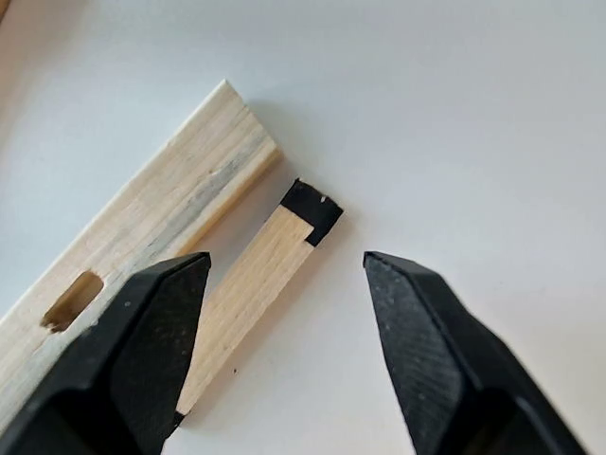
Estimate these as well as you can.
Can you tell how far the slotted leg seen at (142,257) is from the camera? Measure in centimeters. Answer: 12.3 centimeters.
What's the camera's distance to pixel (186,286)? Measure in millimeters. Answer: 83 millimeters.
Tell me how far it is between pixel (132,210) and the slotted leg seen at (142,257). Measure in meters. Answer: 0.020 meters.
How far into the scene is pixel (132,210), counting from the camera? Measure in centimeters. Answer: 12.3 centimeters.
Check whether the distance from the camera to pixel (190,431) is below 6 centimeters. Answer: No.
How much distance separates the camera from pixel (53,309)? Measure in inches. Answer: 4.9 inches.
